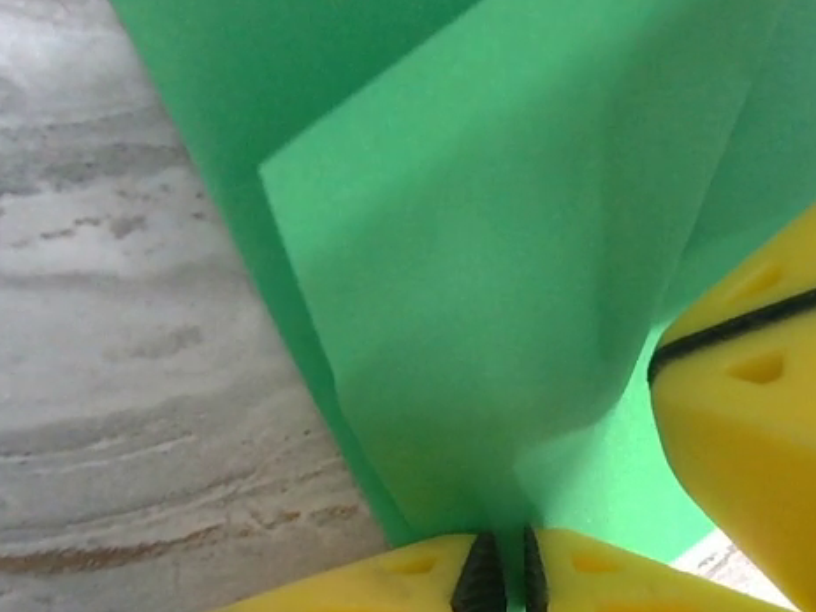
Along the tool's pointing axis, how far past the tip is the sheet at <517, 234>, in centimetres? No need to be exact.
1 cm
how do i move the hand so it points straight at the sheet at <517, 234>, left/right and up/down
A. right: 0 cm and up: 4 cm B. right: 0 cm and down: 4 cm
A. right: 0 cm and up: 4 cm
